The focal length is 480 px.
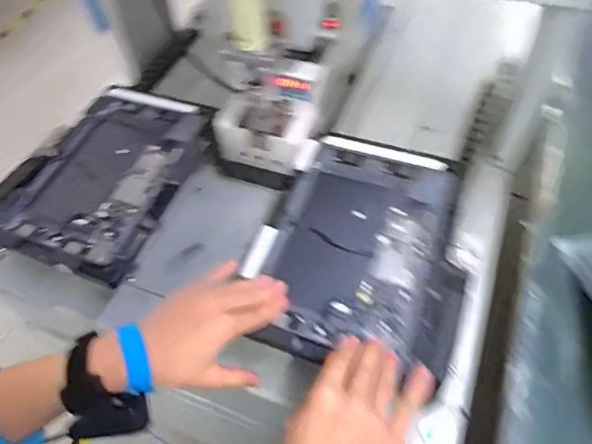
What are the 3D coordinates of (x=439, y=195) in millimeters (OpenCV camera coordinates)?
(160, -29, 554)

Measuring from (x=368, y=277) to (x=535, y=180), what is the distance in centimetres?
29.9

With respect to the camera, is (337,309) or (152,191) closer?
(337,309)

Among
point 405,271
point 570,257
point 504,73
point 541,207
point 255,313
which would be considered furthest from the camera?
point 504,73

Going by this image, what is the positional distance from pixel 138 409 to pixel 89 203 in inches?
10.52

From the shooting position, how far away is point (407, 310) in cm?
49.3

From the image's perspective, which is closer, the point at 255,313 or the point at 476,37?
the point at 255,313

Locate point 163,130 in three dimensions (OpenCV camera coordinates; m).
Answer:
(-0.179, -0.123, 0.640)

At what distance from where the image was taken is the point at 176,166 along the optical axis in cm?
60.4

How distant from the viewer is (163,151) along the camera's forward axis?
2.024 feet

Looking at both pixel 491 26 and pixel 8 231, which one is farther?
pixel 491 26

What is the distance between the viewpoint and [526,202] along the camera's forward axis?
66.5cm

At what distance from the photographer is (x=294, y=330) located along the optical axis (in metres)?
0.477

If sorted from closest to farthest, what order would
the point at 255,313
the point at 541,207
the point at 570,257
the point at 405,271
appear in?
the point at 255,313 → the point at 405,271 → the point at 570,257 → the point at 541,207

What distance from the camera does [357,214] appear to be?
0.558m

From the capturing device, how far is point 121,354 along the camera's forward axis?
1.338ft

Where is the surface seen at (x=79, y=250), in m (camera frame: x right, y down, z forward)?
(-0.248, 0.032, 0.534)

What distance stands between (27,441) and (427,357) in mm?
369

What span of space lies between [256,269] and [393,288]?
5.64 inches

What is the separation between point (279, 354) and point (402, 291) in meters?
0.158

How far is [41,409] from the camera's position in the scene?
0.404 meters

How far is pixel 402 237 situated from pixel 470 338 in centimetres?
14.0

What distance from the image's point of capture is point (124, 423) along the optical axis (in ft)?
1.391
